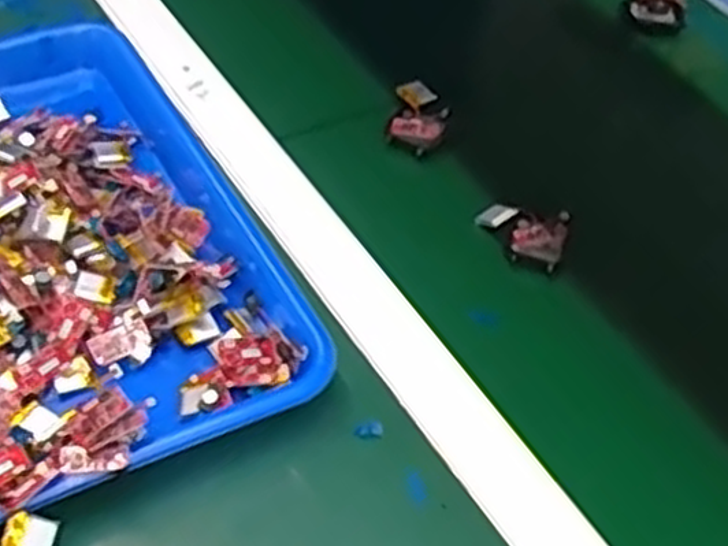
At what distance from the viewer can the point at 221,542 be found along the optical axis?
439mm

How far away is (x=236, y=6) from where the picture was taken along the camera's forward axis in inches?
74.45

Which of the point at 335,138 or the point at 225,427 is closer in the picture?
the point at 225,427

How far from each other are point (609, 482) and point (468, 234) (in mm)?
170

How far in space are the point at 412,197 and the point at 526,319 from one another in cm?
10.9

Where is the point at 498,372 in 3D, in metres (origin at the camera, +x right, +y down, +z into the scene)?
(0.079, 0.059, 0.578)

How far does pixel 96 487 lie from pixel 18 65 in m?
0.32

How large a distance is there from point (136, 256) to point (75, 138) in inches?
4.11

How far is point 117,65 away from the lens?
0.65m

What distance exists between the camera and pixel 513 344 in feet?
1.88

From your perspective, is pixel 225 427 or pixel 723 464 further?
pixel 723 464

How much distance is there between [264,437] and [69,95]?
0.29m

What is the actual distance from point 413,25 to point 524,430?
1.50m

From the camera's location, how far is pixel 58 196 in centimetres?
54.5

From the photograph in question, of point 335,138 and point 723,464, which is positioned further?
point 335,138

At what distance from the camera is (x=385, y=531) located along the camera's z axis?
1.495 ft

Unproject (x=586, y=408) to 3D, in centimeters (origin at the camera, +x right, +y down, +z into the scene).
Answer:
(13.1, 8.0, 57.8)

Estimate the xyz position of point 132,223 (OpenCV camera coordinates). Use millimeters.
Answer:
(-126, -26, 543)

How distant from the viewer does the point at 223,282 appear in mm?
522

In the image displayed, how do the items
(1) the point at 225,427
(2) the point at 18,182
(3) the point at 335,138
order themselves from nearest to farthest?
(1) the point at 225,427, (2) the point at 18,182, (3) the point at 335,138

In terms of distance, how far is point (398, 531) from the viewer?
0.46 metres

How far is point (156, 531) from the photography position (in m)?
0.44

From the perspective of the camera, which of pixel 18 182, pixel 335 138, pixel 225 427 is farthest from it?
pixel 335 138
